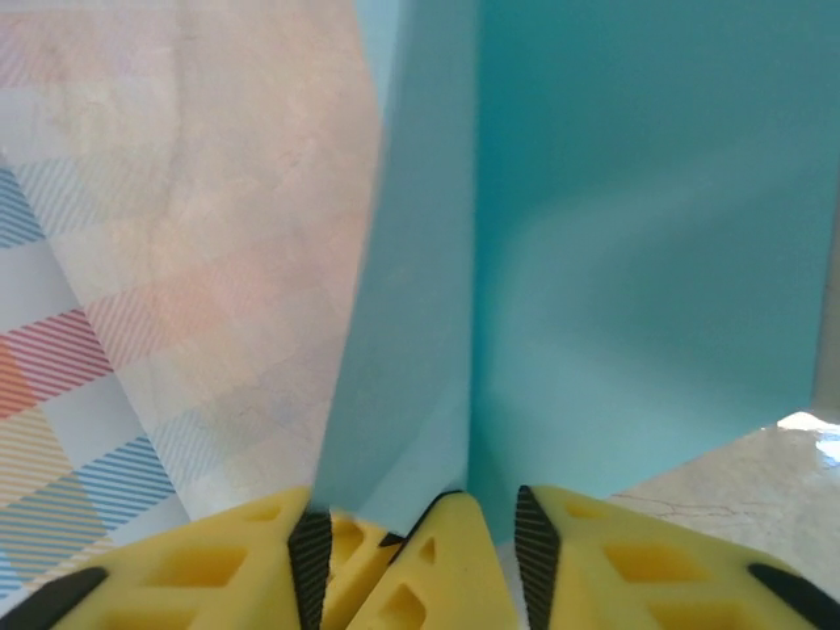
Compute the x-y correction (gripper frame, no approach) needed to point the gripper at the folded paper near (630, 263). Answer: The in-plane displacement from the gripper axis to the folded paper near (630, 263) amounts to 42 millimetres right and 36 millimetres up.
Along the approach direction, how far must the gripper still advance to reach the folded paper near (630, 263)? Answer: Along where the gripper points, the separation between its tips and the folded paper near (630, 263) is 30 millimetres.
